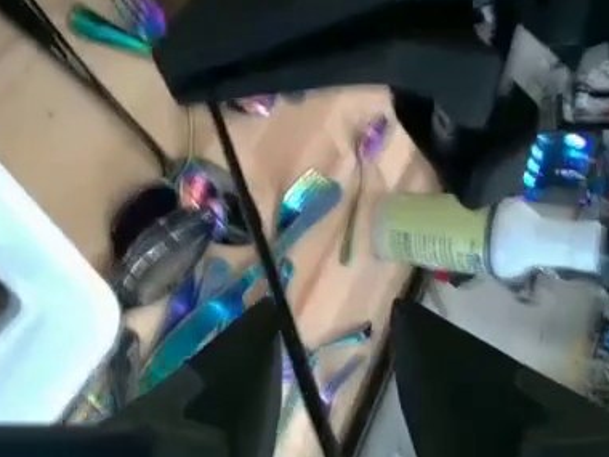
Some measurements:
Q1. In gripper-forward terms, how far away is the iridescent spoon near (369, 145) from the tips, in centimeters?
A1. That'd be 36.7 centimeters.

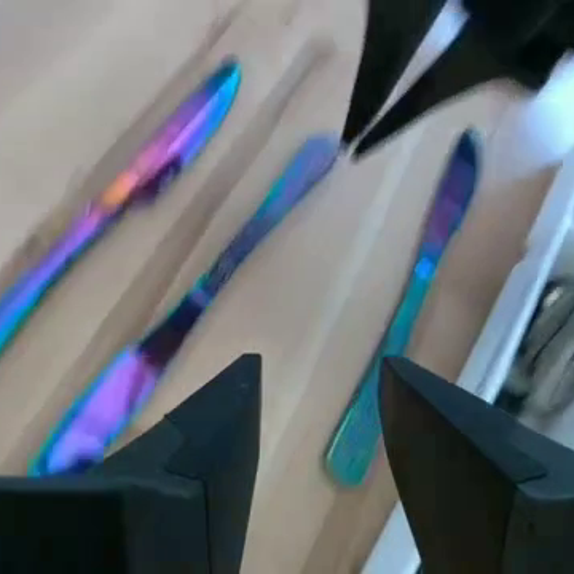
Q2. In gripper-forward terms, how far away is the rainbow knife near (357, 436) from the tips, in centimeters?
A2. That'd be 9.1 centimeters.

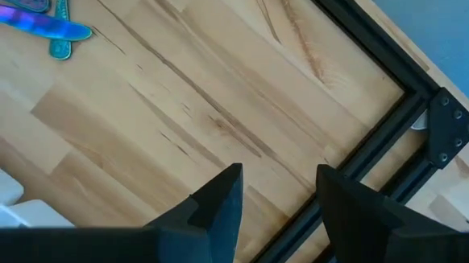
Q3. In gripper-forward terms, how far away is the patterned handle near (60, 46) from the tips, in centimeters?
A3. That'd be 17.1 centimeters.

